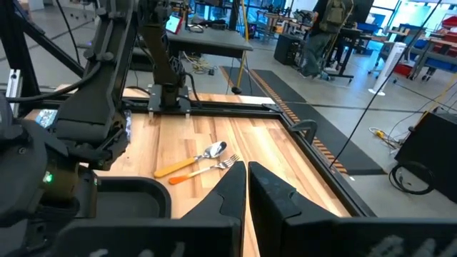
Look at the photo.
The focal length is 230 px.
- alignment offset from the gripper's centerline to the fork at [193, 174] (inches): left: 3.2 / down: 8.2
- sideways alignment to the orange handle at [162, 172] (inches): left: 5.7
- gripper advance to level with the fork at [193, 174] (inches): 13.2
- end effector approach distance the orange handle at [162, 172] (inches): 12.9
